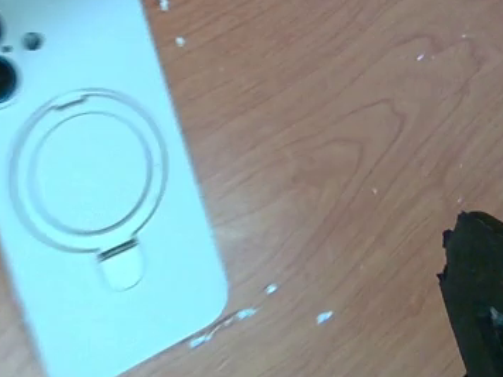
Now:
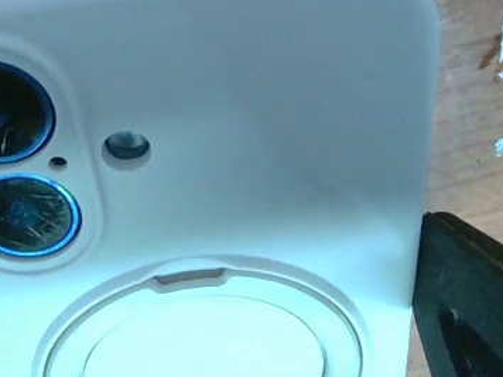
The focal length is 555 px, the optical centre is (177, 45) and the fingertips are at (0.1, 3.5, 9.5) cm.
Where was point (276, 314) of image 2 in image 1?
[114, 121]
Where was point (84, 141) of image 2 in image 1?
[16, 37]
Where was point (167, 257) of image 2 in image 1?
[58, 93]
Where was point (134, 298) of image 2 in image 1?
[48, 117]
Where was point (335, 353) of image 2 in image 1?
[148, 141]
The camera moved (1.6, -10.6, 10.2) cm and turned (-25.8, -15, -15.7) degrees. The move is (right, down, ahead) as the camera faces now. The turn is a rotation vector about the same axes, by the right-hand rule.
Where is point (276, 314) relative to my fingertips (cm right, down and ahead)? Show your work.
Same point in image 1: (114, 121)
Lens distortion: small
Without the rotation = (114, 121) rotated by (25.8, 15, 15.7) degrees = (278, -134)
Disparity in y = -134 - 314 = -448 px
Pixels from centre = -134 - 45 = -179 px
Depth = (focal length · move down - pixels from centre · move ahead) / disparity = (555 · (-10.6) - (-179) · 10.2) / (-448) = (-5883 - (-1825.8)) / (-448) = -4057.2 / (-448) = 9.1 cm
Right of the camera = (x - centre x) · depth / focal length = (276 - 177) · 9.1 / 555 = 1.6 cm
Down from the camera = (y - centre y) · depth / focal length = (314 - 45) · 9.1 / 555 = 4.4 cm
From the fingertips = (right, down, depth) - fingertips = (1.6, 4.4, 9.1) - (0.1, 3.5, 9.5) = (1.5, 0.9, -0.4) cm
Would the fingertips close on that exact spot? yes
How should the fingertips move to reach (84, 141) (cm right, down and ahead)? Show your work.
Same point in image 1: (16, 37)
Lens distortion: small
Without the rotation = (16, 37) rotated by (25.8, 15, 15.7) degrees = (201, -254)
Disparity in y = -254 - 141 = -395 px
Pixels from centre = -254 - 45 = -299 px
Depth = (focal length · move down - pixels from centre · move ahead) / disparity = (555 · (-10.6) - (-299) · 10.2) / (-395) = (-5883 - (-3049.8)) / (-395) = -2833.2 / (-395) = 7.2 cm
Right of the camera = (x - centre x) · depth / focal length = (84 - 177) · 7.2 / 555 = -1.2 cm
Down from the camera = (y - centre y) · depth / focal length = (141 - 45) · 7.2 / 555 = 1.2 cm
From the fingertips = (right, down, depth) - fingertips = (-1.2, 1.2, 7.2) - (0.1, 3.5, 9.5) = (-1.3, -2.3, -2.3) cm
Would the fingertips close on that exact spot? no
